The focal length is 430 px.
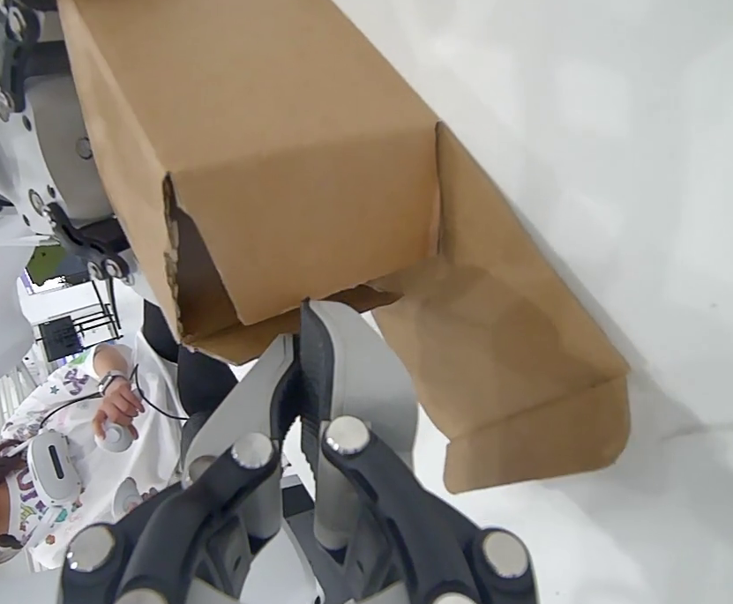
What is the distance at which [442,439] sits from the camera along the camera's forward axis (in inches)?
6.64

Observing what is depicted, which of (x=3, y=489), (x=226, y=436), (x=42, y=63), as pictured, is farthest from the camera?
(x=3, y=489)

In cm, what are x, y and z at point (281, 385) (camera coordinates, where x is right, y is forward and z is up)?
(-2.2, 10.3, -2.1)

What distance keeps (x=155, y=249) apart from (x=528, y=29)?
0.100 m

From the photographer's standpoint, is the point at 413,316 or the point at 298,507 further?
the point at 298,507

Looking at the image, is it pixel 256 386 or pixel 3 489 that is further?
pixel 3 489

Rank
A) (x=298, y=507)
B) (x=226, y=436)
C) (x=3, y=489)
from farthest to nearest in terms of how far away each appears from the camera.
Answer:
(x=3, y=489), (x=298, y=507), (x=226, y=436)

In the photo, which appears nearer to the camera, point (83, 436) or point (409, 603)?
point (409, 603)

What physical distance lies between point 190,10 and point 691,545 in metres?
0.180

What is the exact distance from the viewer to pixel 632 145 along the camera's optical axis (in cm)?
8.4

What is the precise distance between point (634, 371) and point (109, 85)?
133 millimetres

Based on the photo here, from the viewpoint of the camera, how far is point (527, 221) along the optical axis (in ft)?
0.351

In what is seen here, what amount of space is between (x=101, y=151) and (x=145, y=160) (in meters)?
0.049

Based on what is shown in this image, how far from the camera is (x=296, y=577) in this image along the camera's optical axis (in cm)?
46.9

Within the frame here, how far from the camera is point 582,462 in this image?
0.353 feet

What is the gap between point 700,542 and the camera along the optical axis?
3.74 inches

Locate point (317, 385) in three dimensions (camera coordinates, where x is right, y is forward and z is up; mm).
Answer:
(-13, 104, -21)

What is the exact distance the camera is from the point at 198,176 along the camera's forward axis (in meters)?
0.081

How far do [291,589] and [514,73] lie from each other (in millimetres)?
538

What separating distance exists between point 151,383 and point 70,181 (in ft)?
2.603

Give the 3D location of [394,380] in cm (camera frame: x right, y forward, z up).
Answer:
(0.6, 9.7, -1.8)

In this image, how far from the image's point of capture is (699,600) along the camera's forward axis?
0.099 metres

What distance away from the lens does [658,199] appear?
0.083 metres
